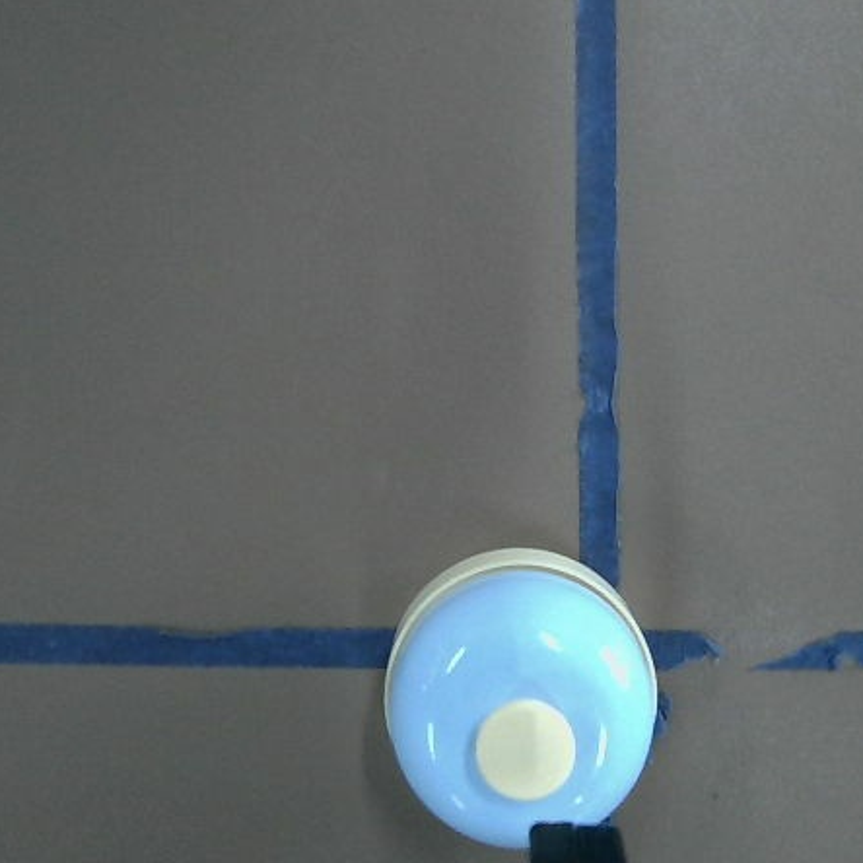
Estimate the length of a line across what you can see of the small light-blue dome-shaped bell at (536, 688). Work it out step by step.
Actual span ≈ 5.9 cm
Opposite edges: (392, 737), (650, 651)
Span in the image = √((650 − 392)² + (737 − 651)²) = 272 px
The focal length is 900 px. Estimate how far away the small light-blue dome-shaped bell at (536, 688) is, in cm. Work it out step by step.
Distance = focal length × actual span / span in the image = 900 × 5.9 / 272 = 19.5 cm
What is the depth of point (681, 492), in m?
0.223
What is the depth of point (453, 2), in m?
0.222
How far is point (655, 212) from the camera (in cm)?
22.2
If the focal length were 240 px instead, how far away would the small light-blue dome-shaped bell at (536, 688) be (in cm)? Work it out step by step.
Distance = focal length × actual span / span in the image = 240 × 5.9 / 272 = 5.2 cm
